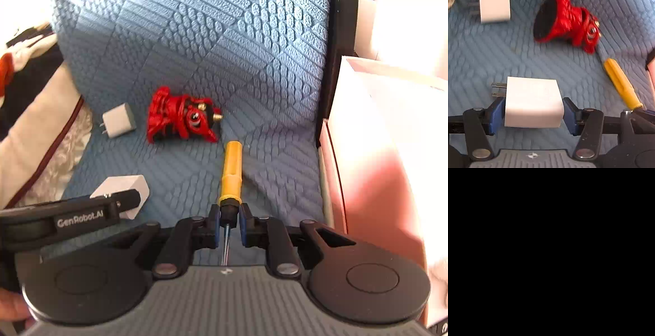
What depth would a depth sensor at the camera report for the red figurine at pixel <569, 23>, in cm? Round it.
Close to 20 centimeters.
Is the white plug adapter at pixel <532, 100> farther from the camera than the blue textured seat at pixel <463, 58>, or is it the other way around?
I think the blue textured seat.
How far off is the spot at pixel <471, 35> from whoever took this picture, in cm? Round it.
Maybe 19 centimeters.
Find the depth of the spot at pixel <589, 111>. Measure in cm. Round it.
The camera is 11 centimeters from the spot at pixel <589, 111>.
The spot at pixel <649, 46> vs the spot at pixel <575, 19>, which is nearer the lens?
Pretty sure it's the spot at pixel <575, 19>.
Could you figure out which of the spot at pixel <537, 135> and the spot at pixel <555, 113> is farther away?
The spot at pixel <537, 135> is the more distant one.
How far away from the viewer does the spot at pixel <457, 55> sit, in cm? Round it.
Its depth is about 17 centimeters.
